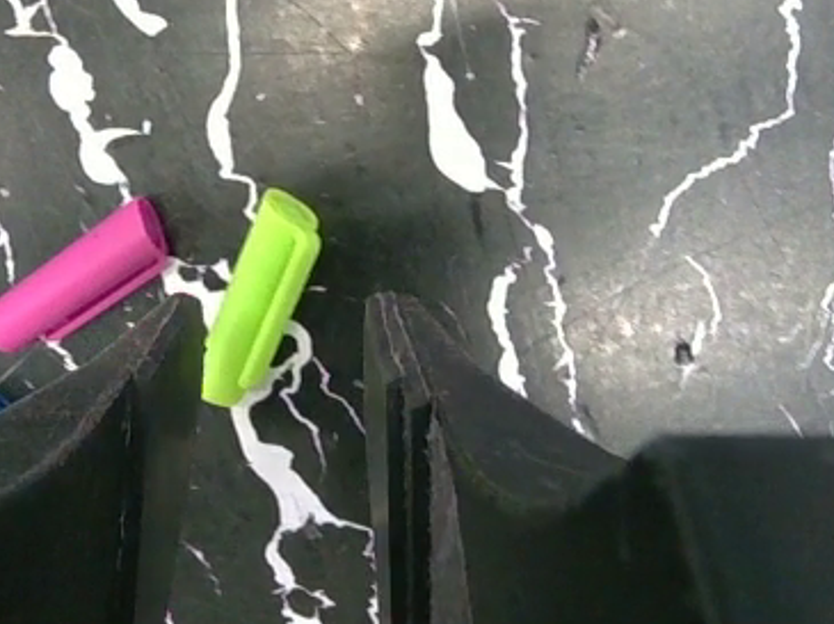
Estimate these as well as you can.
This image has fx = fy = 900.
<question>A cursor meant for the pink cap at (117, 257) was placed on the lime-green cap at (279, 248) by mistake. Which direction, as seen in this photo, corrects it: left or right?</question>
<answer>left</answer>
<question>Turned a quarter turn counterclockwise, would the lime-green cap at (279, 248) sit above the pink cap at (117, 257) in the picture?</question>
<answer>yes</answer>
